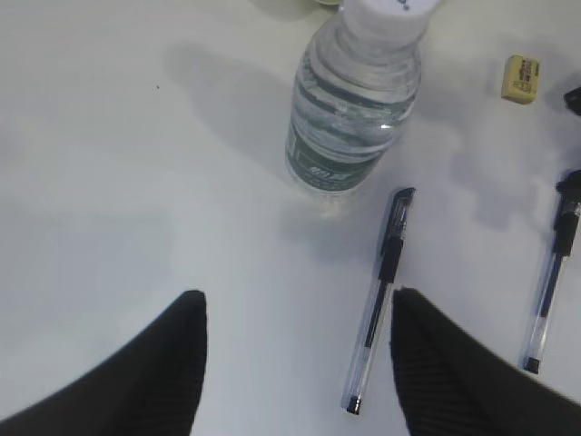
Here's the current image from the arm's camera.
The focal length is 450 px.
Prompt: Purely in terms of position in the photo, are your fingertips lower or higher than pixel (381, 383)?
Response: higher

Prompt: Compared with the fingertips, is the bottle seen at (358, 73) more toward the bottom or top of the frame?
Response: top

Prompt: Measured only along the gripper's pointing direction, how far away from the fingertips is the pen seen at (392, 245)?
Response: 17.1 cm

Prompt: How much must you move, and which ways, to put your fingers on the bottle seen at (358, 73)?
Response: right 2.4 cm / up 5.7 cm / forward 8.4 cm

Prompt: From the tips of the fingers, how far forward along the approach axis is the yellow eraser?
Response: 25.1 cm

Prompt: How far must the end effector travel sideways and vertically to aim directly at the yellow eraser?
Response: right 16.9 cm / up 4.3 cm

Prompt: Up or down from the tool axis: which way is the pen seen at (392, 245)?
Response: down

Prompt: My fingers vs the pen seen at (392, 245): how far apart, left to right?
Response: right 6.5 cm

